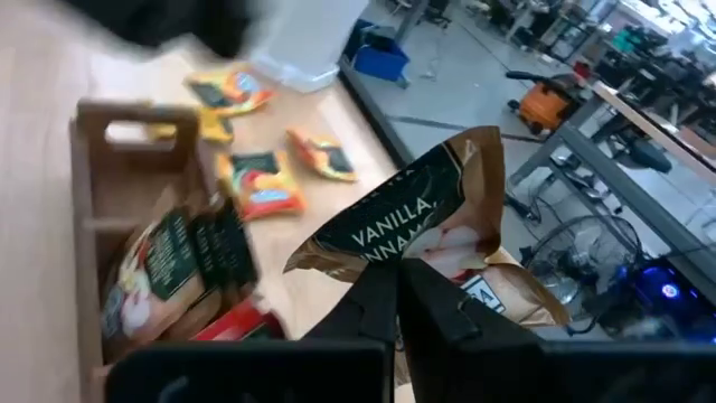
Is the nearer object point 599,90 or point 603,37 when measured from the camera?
point 599,90

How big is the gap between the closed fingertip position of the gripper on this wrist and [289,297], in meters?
0.169

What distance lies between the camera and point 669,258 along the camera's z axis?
5.963ft

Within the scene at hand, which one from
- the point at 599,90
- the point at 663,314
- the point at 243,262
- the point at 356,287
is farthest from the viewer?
the point at 599,90

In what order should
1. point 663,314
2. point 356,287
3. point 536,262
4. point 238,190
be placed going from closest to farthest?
1. point 356,287
2. point 238,190
3. point 536,262
4. point 663,314

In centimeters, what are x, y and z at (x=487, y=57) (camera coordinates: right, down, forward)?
(173.7, -199.3, 487.9)

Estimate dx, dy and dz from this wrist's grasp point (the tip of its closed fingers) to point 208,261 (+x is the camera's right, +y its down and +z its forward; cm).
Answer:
(-7.9, 0.8, 5.4)

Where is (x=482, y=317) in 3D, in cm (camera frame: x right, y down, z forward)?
(2.2, 2.1, 6.6)

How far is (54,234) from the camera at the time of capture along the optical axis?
0.214m

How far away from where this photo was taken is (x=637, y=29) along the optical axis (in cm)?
459.4

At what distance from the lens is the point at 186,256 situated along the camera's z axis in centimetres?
16.4

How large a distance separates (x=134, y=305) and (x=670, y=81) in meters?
2.951

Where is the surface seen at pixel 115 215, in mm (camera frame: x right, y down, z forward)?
(-163, 8, 238)

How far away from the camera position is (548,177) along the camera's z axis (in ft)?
9.339

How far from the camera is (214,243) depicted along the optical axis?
0.168m

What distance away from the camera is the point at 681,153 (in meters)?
1.816

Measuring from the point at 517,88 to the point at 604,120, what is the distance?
2.143m

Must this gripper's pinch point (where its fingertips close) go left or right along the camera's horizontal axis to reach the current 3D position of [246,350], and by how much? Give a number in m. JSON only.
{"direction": "left", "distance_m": 0.021}

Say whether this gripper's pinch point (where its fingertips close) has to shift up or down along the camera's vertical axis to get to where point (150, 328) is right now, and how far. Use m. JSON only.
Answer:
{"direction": "down", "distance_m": 0.037}

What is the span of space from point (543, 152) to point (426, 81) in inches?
49.05

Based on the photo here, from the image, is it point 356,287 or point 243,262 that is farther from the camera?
point 243,262

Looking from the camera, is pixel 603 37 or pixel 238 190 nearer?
pixel 238 190

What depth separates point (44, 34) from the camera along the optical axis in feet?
1.047

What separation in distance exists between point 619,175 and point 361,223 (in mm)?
2587

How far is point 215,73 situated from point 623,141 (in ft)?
11.088

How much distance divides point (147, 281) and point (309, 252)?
0.358 ft

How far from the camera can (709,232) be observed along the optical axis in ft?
6.945
